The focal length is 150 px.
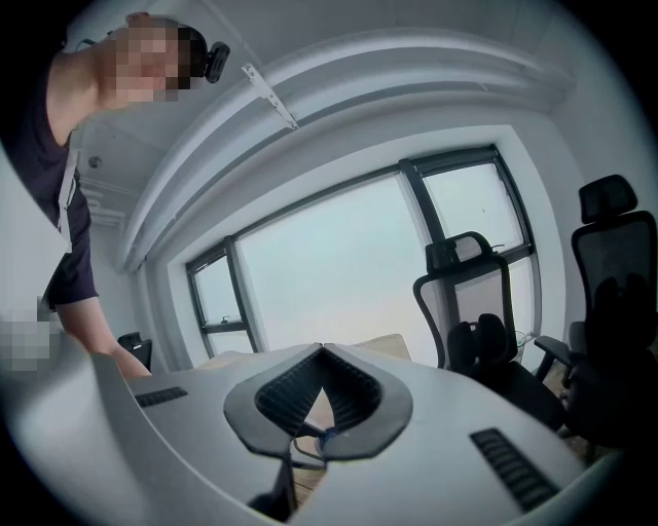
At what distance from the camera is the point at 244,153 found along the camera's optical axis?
2.445ft

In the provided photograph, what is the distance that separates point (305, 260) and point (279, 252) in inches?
9.66

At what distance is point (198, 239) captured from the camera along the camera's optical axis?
1.09 metres

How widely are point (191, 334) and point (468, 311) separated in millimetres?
2390

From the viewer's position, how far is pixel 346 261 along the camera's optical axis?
1.10 metres

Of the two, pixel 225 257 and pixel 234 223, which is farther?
pixel 225 257

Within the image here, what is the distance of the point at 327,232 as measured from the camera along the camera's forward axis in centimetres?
112.8

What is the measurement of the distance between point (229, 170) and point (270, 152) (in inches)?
11.62

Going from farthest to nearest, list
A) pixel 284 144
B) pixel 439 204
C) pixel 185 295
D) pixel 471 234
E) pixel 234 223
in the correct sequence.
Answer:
pixel 185 295 > pixel 234 223 > pixel 439 204 > pixel 284 144 > pixel 471 234

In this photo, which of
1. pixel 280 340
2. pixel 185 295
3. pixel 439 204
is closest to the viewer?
pixel 439 204

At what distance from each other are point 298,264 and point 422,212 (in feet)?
3.13

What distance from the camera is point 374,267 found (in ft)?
3.46

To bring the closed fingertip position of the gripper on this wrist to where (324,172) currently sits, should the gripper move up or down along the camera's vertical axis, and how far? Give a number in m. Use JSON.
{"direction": "up", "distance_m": 0.616}

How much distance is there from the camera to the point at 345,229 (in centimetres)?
109.6

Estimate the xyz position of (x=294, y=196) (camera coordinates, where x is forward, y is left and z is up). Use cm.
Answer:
(104.0, 24.6, 48.7)

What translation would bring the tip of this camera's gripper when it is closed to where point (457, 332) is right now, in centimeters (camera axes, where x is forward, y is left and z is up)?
(46.6, -60.6, -26.3)

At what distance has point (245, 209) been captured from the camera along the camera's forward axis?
0.96 m

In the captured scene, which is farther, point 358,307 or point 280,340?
point 280,340

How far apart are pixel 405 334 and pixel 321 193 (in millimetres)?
1201

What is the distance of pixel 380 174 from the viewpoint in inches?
38.63

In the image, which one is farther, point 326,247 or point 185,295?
point 185,295

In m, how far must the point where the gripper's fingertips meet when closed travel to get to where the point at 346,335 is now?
1.12

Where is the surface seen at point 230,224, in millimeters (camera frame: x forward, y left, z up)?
(1089, 776, 321)

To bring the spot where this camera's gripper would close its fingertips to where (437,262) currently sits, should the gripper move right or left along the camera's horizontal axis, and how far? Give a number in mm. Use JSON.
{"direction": "right", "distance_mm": 535}

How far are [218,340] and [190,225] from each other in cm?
126.2

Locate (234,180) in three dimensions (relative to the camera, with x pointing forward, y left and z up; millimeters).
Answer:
(935, 675, 609)

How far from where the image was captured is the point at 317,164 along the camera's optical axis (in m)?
0.80
